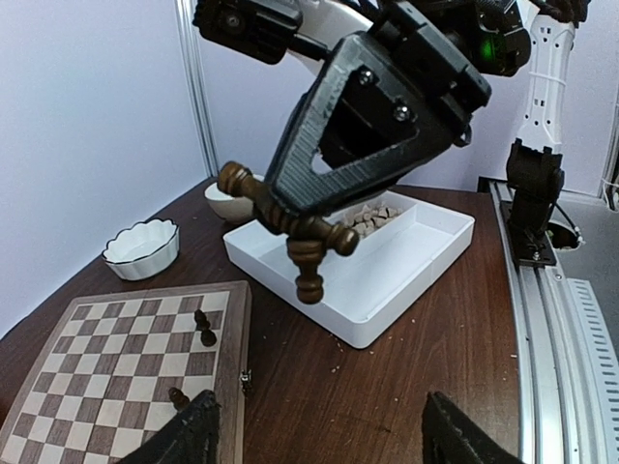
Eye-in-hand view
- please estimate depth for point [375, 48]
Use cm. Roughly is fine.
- 12 centimetres
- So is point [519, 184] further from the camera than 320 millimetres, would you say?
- yes
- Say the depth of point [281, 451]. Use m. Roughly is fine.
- 0.23 metres
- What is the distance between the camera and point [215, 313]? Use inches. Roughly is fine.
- 14 inches
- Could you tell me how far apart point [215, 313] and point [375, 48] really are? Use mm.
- 319 millimetres
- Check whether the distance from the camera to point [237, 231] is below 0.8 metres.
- yes
